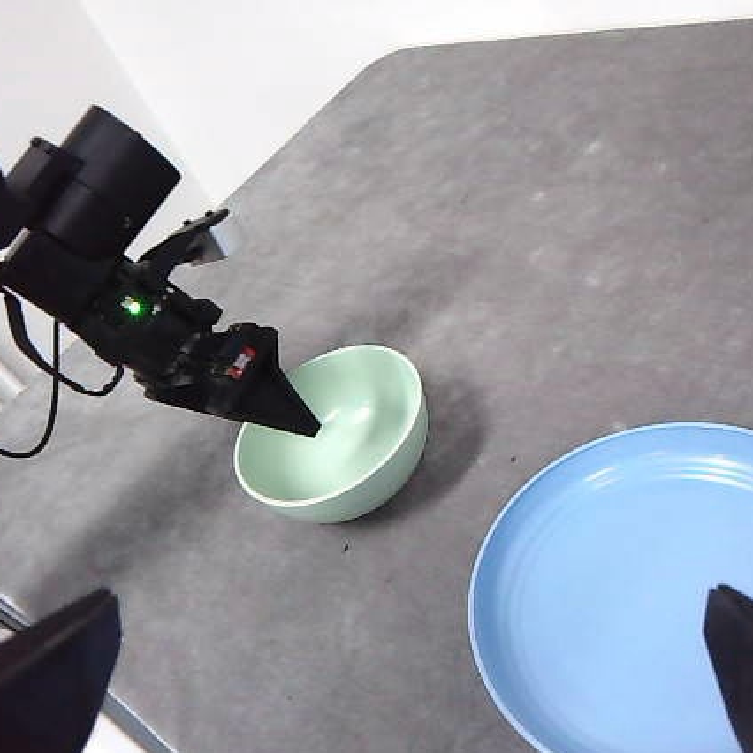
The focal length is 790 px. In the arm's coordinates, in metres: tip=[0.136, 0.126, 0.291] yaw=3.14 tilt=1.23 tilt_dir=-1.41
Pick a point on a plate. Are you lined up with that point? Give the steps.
Plate: at (684, 603)
Spot straight below the gripper: below the picture
Gap right in the picture ≈ 0.030 m
Gap up in the picture ≈ 0.160 m
Picture right, in the arm's axes = (cos(yaw), sin(yaw)) = (cos(3.14), sin(3.14)) = (-1.000, 0.002)
Picture up, in the arm's axes = (-sin(yaw), cos(yaw)) = (-0.002, -1.000)
Move = gap right × picture right + gap up × picture up = 0.030 × (-1.000, 0.002) + 0.160 × (-0.002, -1.000) = (-0.030, -0.160) m
Goal = tip + move = (0.136, 0.126) + (-0.030, -0.160) = (0.106, -0.034) m
Length of the move = √((-0.030)² + (-0.160)²) = 0.163 m
Lined up (within 0.02 m)? 0.163 ≥ 0.02, so no
